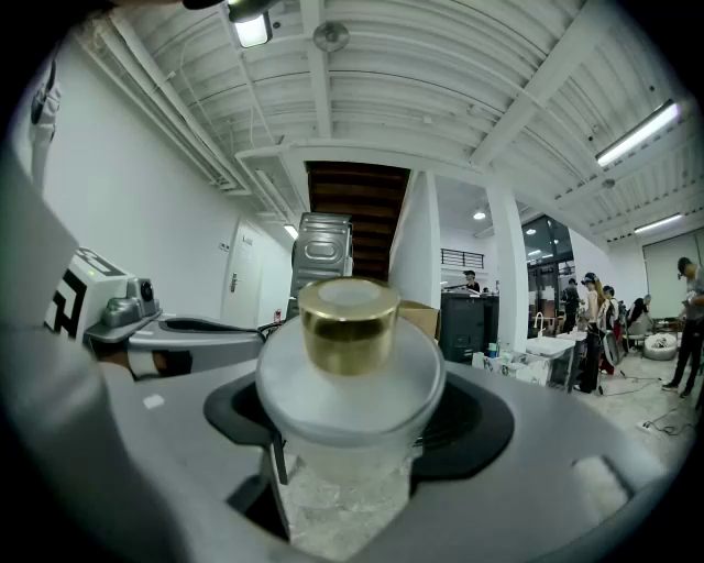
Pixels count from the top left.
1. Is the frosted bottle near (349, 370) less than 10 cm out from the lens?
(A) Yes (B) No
(A) Yes
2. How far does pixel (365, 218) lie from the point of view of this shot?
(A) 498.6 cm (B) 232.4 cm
(B) 232.4 cm
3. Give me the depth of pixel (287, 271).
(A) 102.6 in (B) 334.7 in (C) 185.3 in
(C) 185.3 in
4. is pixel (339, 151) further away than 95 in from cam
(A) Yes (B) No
(B) No
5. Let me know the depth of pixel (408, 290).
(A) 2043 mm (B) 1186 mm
(A) 2043 mm
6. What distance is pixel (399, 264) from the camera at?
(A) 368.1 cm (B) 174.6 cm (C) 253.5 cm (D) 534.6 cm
(C) 253.5 cm
